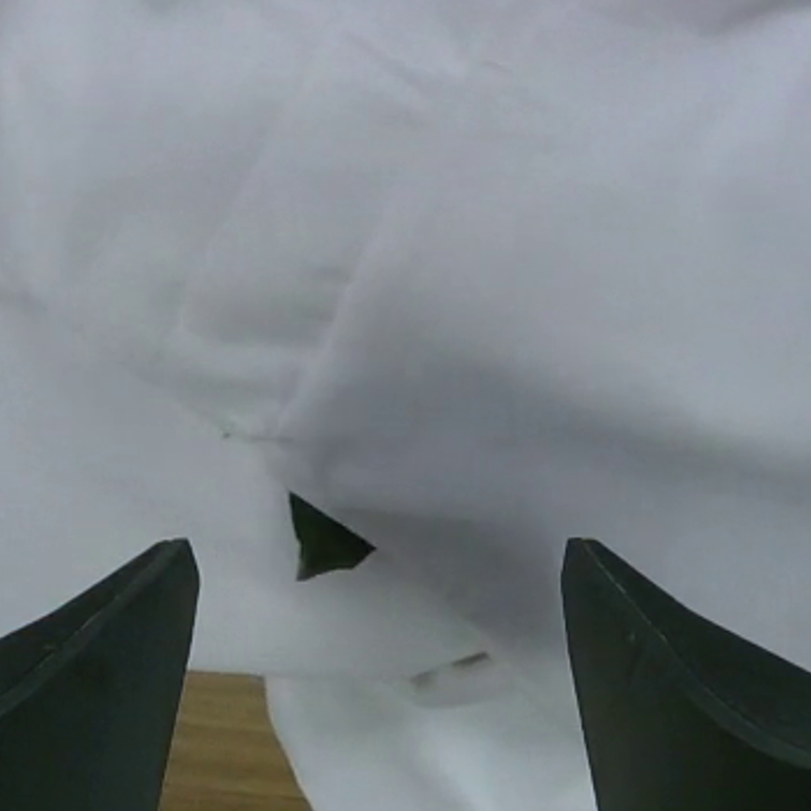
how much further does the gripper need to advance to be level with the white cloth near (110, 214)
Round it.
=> About 5 cm
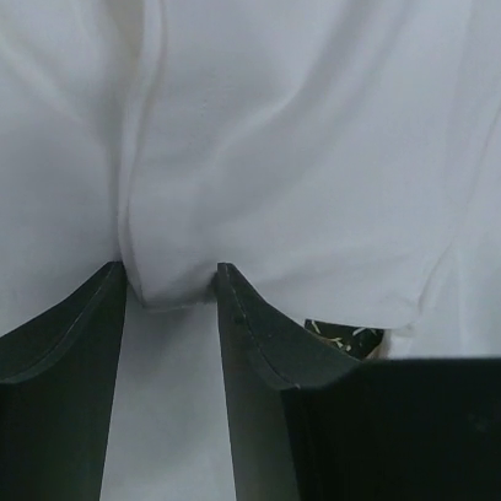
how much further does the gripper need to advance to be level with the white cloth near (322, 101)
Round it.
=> About 3 cm
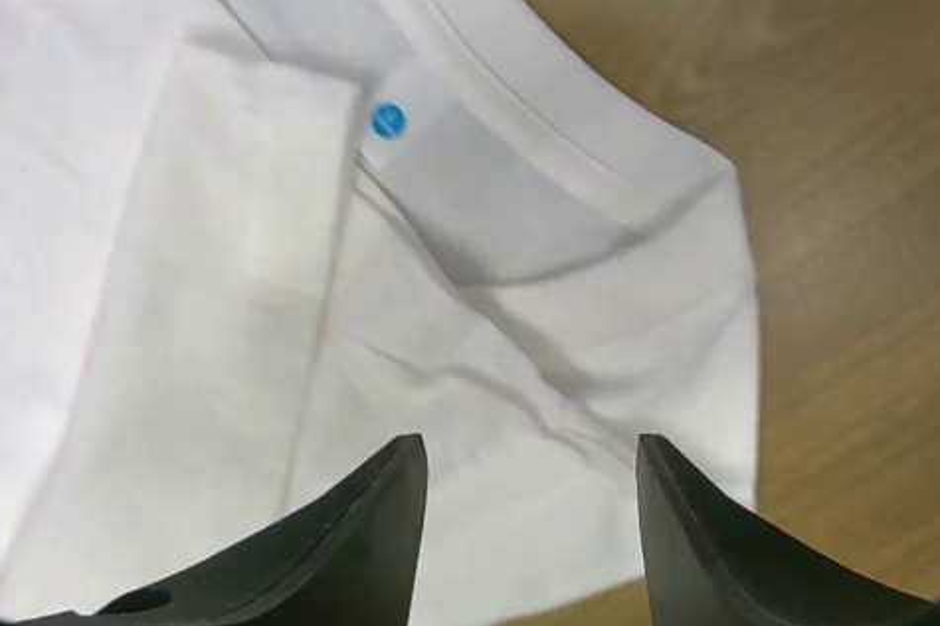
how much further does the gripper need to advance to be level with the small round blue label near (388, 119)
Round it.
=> About 10 cm
